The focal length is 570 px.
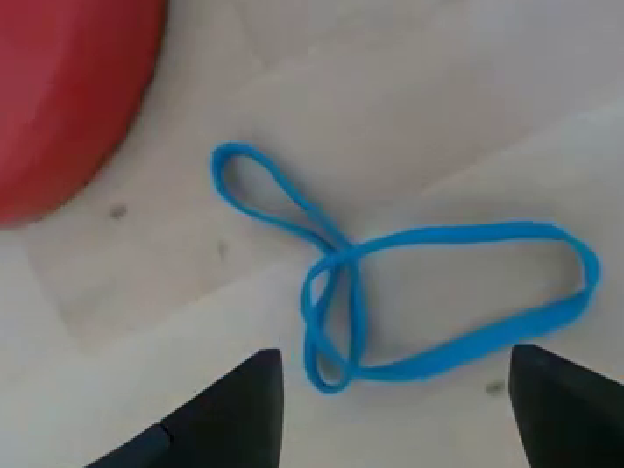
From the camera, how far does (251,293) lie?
158 mm

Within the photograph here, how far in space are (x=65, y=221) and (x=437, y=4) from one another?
11.9 centimetres

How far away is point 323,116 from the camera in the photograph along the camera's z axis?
147 millimetres

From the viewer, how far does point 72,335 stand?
175mm

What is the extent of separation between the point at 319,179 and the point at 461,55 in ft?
0.152

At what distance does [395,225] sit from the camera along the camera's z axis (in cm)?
14.6

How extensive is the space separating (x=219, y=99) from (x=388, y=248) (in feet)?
0.195

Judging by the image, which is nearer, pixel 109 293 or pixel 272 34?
pixel 272 34

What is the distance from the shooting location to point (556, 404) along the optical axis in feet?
0.275

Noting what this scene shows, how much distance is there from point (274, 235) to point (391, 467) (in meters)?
0.072

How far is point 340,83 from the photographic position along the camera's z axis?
0.476ft

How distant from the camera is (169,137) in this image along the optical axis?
15.9 centimetres

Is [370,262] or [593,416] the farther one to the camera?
[370,262]

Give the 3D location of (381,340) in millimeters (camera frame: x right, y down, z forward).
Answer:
(19, 29, 150)

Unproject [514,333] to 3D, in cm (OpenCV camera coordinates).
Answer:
(5.1, 2.5, 14.0)

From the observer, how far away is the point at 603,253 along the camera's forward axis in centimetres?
13.3

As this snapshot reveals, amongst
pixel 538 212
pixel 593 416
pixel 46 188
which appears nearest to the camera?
pixel 593 416

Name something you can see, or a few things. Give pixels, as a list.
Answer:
- blue rubber band (398, 302)
